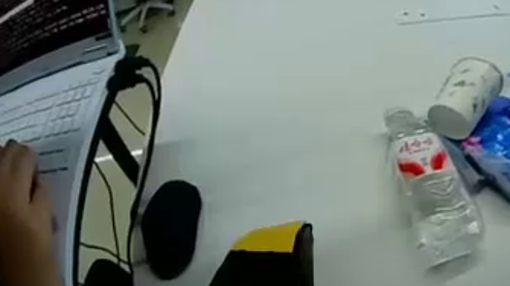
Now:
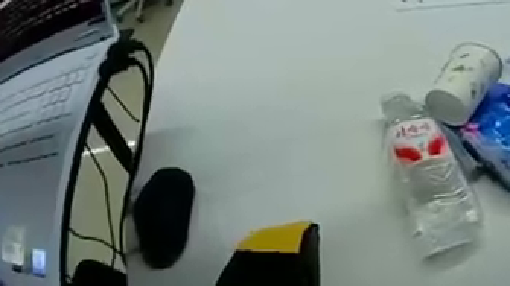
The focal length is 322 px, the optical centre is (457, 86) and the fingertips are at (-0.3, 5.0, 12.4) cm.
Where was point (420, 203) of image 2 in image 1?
[424, 215]
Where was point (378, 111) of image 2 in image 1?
[381, 125]
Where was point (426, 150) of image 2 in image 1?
[428, 165]
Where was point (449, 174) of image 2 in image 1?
[451, 188]
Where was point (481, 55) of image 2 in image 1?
[482, 70]
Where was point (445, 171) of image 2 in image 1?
[447, 185]
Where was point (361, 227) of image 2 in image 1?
[365, 239]
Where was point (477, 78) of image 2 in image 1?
[478, 93]
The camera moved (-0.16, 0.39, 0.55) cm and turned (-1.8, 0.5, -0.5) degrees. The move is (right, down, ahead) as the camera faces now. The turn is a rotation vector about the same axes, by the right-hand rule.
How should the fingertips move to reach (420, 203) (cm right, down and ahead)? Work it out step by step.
Match in image 1: (424, 215)
Lens distortion: small
Corrected for the turn = (424, 215) rotated by (1.8, -0.5, 0.5) degrees = (421, 203)
Shift in x = 421 - 420 = 1 px, too small to triangulate
Depth: about 26.2 cm
Right of the camera: about -3.1 cm
Down from the camera: about 10.0 cm
Offset = (right, down, depth) - fingertips = (-3.1, 10.0, 26.2) - (-0.3, 5.0, 12.4) = (-2.8, 5.0, 13.8) cm
Would the fingertips close on that exact spot? no
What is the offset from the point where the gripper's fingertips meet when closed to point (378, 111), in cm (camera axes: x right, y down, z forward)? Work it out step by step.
Match in image 1: (381, 125)
Lens distortion: small
Corrected for the turn = (381, 125) rotated by (1.8, -0.5, 0.5) degrees = (378, 114)
Shift in y = 114 - 111 = 3 px, too small to triangulate
Depth: about 36.6 cm
Right of the camera: about -9.2 cm
Down from the camera: about 3.0 cm
Offset = (right, down, depth) - fingertips = (-9.2, 3.0, 36.6) - (-0.3, 5.0, 12.4) = (-8.9, -2.0, 24.2) cm
Would the fingertips close on that exact spot? no
